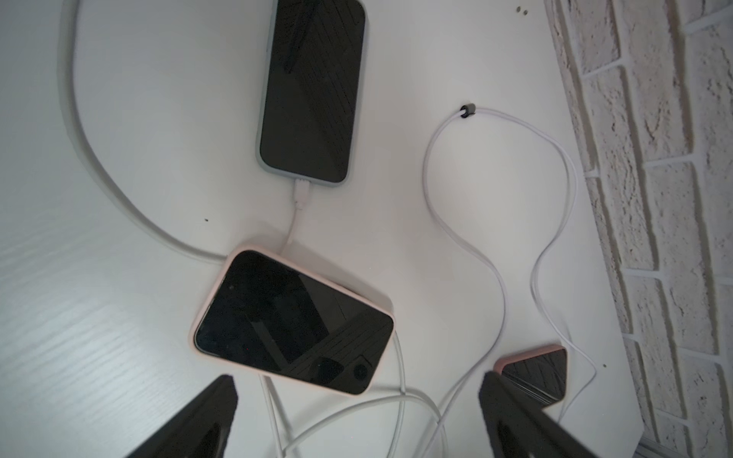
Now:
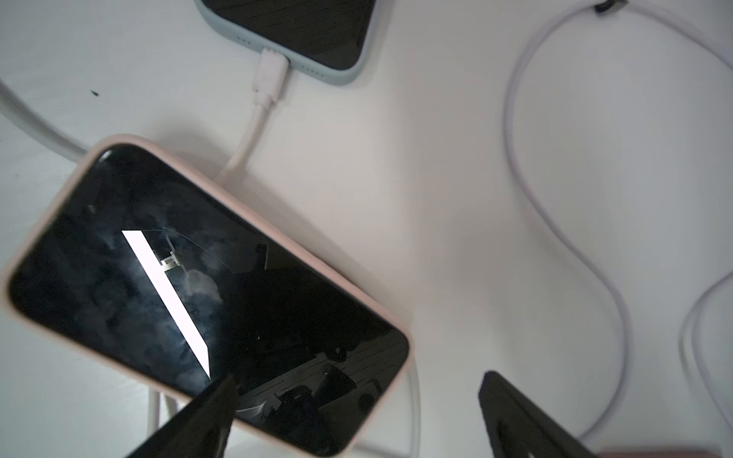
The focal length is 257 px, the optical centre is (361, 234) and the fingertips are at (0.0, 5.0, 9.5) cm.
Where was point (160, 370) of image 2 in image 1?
[271, 366]
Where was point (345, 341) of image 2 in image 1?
[360, 328]
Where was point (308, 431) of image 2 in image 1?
[346, 383]
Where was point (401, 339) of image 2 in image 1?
[388, 319]
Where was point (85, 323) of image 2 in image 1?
[231, 349]
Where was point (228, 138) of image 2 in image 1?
[282, 228]
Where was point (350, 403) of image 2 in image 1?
[366, 363]
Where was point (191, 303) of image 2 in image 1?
[283, 325]
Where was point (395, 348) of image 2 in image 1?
[386, 326]
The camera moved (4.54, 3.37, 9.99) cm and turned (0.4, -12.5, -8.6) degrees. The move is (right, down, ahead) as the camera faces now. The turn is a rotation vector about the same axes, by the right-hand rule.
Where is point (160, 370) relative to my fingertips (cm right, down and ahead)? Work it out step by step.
In image 1: (271, 366)
Lens distortion: small
With the camera's turn undone = (271, 366) rotated by (-0.4, 12.5, 8.6) degrees = (312, 351)
Disparity in x = 312 - 160 = 152 px
Pixels from centre = 312 - 361 = -49 px
Depth = (focal length * move right - pixels from centre * move ahead) / disparity = (257 * 4.54 - (-49) * 9.99) / 152 = (1166.78 - (-489.51)) / 152 = 1656.29 / 152 = 10.9 cm
Right of the camera ≈ -8.6 cm
Down from the camera ≈ 5.4 cm
From the fingertips = (right, down, depth) - fingertips = (-8.6, 5.4, 10.9) - (0.0, 5.0, 9.5) = (-8.6, 0.4, 1.4) cm
Between the fingers? no
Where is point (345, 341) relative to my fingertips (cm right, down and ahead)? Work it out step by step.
In image 1: (360, 328)
Lens distortion: small
With the camera's turn undone = (360, 328) rotated by (-0.4, 12.5, 8.6) degrees = (402, 335)
Disparity in x = 402 - 345 = 57 px
Pixels from centre = 402 - 361 = 41 px
Depth = (focal length * move right - pixels from centre * move ahead) / disparity = (257 * 4.54 - 41 * 9.99) / 57 = (1166.78 - 409.59) / 57 = 757.19 / 57 = 13.3 cm
Right of the camera ≈ -0.8 cm
Down from the camera ≈ 5.2 cm
From the fingertips = (right, down, depth) - fingertips = (-0.8, 5.2, 13.3) - (0.0, 5.0, 9.5) = (-0.8, 0.2, 3.8) cm
Between the fingers? no
